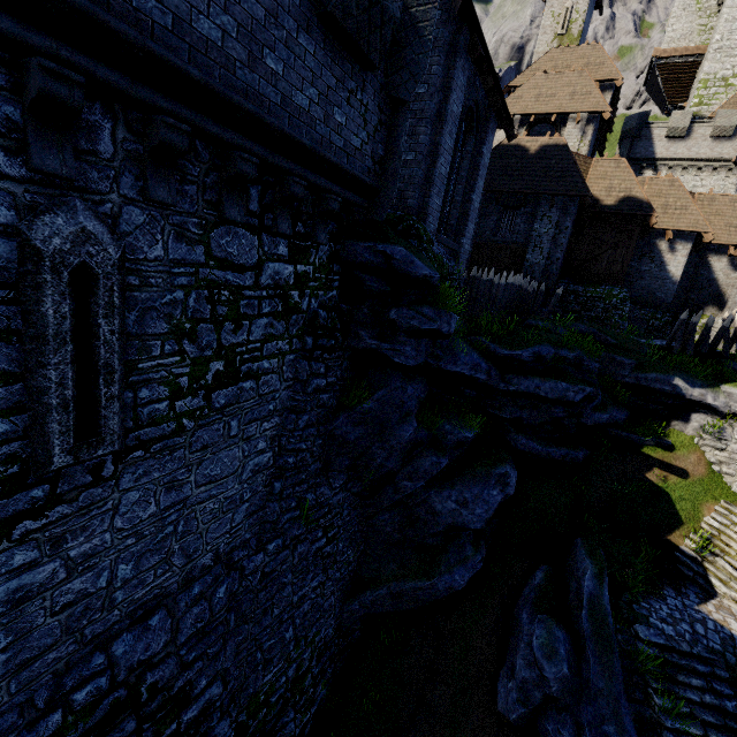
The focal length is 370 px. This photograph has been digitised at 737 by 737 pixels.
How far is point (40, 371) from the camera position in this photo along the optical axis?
3629 millimetres

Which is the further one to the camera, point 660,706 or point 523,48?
point 523,48

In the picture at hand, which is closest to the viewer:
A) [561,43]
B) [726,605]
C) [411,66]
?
[411,66]

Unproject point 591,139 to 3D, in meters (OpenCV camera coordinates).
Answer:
(13.33, -13.68, 22.05)

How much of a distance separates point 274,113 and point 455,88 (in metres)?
6.90

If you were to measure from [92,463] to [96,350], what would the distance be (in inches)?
56.1

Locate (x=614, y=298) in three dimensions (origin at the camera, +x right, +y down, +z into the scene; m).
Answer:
(12.96, -3.67, 19.42)

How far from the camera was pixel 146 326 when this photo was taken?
4508mm

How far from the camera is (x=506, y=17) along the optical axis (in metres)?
77.3

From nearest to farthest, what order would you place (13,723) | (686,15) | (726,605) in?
(13,723) < (726,605) < (686,15)

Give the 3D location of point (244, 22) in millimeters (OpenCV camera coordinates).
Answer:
(-1390, -3885, 4137)

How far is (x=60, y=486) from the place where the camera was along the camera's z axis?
4.14 m

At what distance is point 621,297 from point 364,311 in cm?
1745

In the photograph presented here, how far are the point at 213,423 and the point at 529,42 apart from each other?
97.9 meters

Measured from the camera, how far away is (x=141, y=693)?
546 centimetres

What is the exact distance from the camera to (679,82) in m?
36.6

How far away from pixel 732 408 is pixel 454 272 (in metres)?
12.3

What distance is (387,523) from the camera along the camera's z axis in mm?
11227

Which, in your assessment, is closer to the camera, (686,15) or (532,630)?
(532,630)

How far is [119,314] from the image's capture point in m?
4.09

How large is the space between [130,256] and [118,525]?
11.4 feet

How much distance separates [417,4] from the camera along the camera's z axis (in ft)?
21.2

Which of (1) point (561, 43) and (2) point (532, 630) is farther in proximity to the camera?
(1) point (561, 43)
